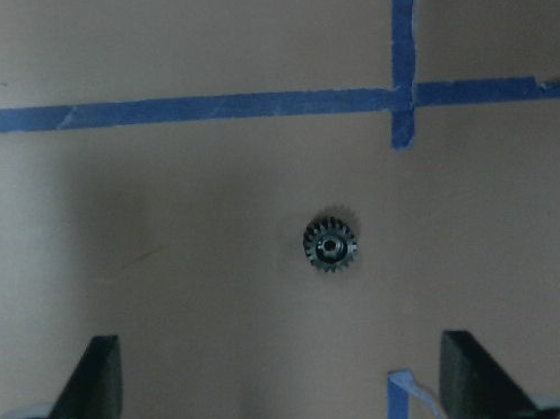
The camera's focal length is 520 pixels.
Could you tell me the width of the small black bearing gear?
2.2 centimetres
Camera-to-small black bearing gear range?
22.3 centimetres
